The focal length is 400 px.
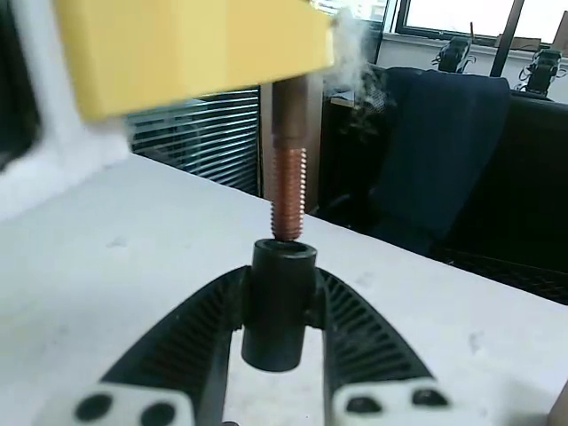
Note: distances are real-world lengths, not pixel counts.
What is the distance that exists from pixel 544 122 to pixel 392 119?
0.134m

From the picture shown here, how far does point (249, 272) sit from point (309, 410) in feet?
0.500

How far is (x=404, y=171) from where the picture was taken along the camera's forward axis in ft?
1.321

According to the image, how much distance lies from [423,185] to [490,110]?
0.087 m

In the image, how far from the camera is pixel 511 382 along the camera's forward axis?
268 millimetres

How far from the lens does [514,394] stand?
0.852 feet

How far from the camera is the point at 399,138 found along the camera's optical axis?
403 millimetres

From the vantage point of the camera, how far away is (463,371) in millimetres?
272

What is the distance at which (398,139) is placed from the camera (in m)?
0.405

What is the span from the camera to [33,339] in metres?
0.282

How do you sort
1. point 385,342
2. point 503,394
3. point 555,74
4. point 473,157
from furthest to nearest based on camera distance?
point 555,74 → point 473,157 → point 503,394 → point 385,342

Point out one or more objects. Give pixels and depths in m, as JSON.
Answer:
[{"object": "sleeve", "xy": [281, 306], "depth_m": 0.115}, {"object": "dark chair", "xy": [444, 151], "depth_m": 0.376}]

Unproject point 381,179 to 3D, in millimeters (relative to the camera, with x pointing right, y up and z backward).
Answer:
(106, 29, -422)

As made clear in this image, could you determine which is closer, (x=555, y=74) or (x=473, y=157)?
(x=473, y=157)

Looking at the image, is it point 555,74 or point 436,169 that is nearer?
point 436,169

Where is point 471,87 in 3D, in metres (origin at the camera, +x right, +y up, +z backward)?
(0.170, 0.106, -0.358)

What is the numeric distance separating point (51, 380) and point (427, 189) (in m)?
0.342

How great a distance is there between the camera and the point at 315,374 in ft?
0.851
